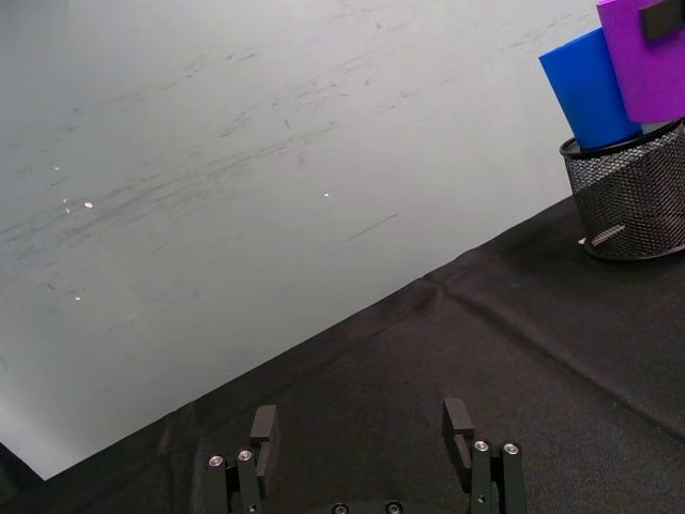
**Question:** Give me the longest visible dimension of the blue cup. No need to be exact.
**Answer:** 8 centimeters

